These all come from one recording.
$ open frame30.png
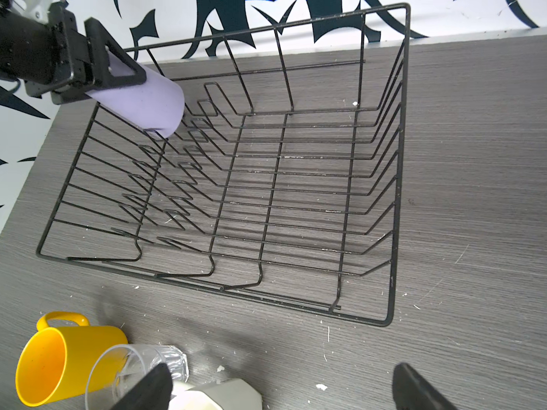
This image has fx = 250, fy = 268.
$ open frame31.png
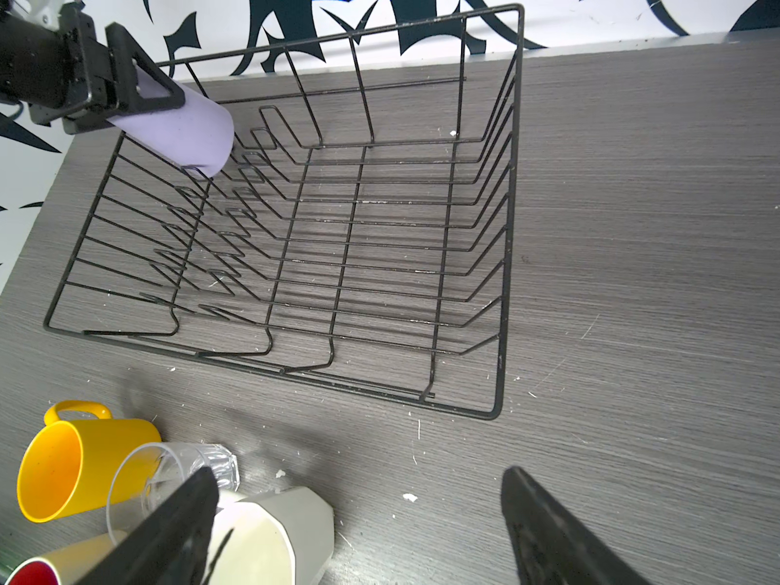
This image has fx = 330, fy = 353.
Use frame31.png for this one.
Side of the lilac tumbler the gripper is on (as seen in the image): right
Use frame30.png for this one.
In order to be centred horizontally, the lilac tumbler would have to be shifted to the right.
